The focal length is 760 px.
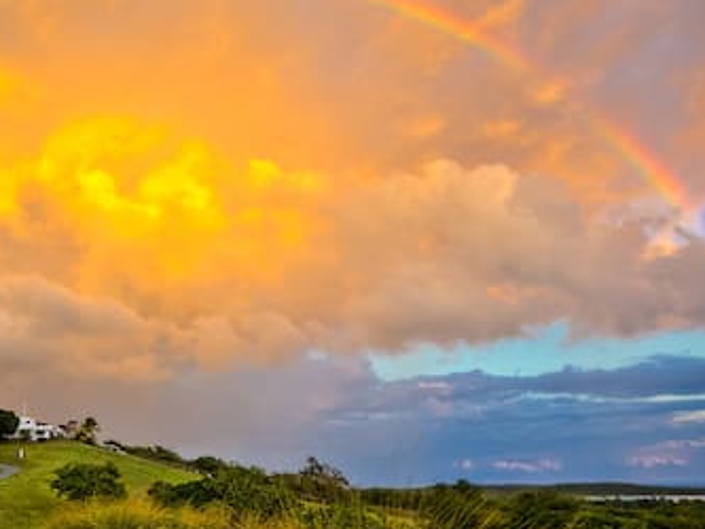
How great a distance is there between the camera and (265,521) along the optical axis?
8.33 meters

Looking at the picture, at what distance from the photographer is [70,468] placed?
28.5m

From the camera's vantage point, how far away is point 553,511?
7.25m

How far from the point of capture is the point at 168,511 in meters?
15.4

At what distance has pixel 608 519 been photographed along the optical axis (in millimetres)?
15482

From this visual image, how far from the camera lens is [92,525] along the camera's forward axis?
13.2 meters

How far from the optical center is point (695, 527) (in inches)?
794

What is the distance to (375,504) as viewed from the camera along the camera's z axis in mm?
5955

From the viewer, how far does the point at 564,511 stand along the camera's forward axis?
7949mm

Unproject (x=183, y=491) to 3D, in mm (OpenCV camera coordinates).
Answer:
(-5127, 6905, 21945)
